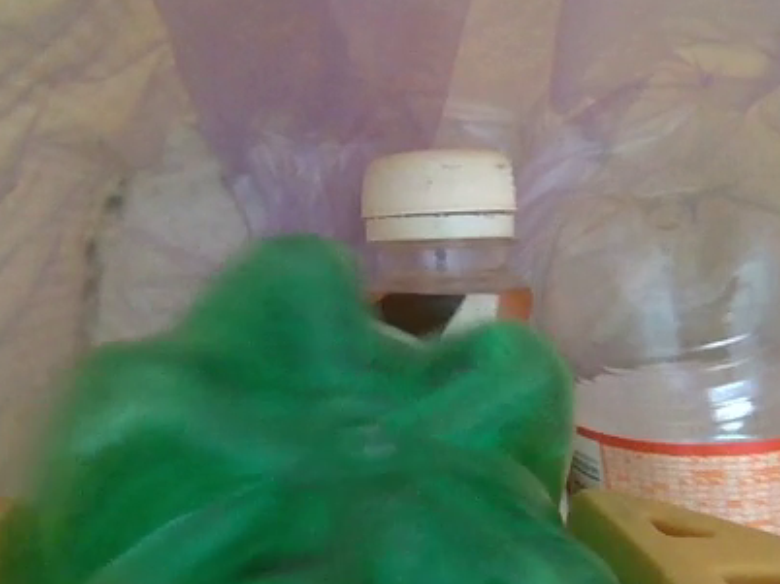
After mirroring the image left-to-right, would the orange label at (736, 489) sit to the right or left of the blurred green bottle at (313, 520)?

Left.

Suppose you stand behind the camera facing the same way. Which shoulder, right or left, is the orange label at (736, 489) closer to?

Right.

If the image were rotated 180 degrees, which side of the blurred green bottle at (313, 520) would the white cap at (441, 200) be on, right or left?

Left.

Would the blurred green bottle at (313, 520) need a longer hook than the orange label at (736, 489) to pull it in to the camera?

No.

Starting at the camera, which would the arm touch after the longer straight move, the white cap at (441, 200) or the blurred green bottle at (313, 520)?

The white cap.

